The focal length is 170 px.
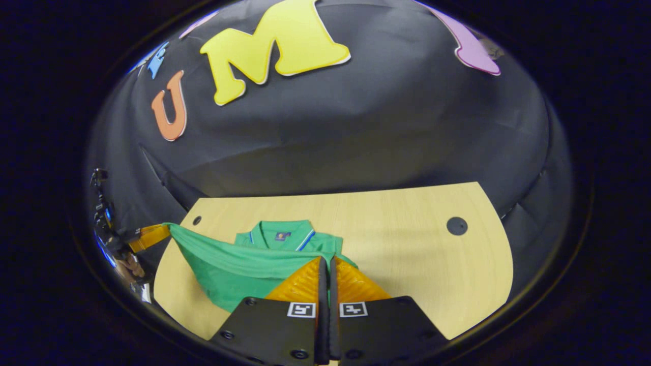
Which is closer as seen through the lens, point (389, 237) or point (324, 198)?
point (389, 237)

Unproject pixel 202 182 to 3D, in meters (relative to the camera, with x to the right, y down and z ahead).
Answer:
(-0.505, -0.020, 0.524)

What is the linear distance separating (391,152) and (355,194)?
0.16 m

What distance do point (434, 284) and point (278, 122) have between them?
486 mm

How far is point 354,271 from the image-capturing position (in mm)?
108

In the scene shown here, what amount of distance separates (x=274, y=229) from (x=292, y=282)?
12.76 inches

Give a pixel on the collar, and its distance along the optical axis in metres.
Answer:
(282, 233), 0.378 metres

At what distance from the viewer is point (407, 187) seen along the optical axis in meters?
0.41

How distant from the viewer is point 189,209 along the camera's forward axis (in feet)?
2.06

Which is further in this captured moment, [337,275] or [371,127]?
[371,127]

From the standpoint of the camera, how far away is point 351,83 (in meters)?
0.24

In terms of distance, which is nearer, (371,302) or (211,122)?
(371,302)

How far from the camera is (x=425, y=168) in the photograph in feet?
1.12

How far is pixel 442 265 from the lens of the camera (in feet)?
0.70

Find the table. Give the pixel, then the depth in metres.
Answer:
(406, 254), 0.263 metres

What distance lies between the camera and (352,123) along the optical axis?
30.0 cm

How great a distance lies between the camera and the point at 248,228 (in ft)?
1.37

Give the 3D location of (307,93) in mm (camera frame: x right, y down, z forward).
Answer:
(-36, -208, 269)

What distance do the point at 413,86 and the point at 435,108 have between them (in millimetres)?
66
